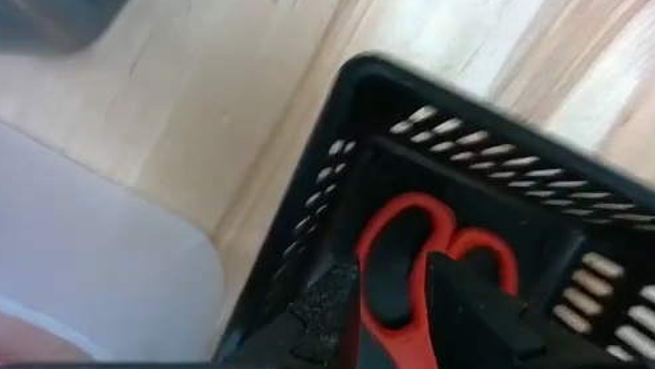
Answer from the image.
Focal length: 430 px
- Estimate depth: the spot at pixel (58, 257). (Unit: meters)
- about 0.150 meters
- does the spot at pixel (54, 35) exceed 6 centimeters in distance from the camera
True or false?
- true
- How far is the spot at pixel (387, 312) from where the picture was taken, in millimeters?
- about 149 millimeters
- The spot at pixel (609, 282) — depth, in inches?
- about 5.0 inches
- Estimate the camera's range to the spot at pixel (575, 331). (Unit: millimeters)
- about 139 millimeters
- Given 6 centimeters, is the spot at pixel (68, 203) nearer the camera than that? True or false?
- false
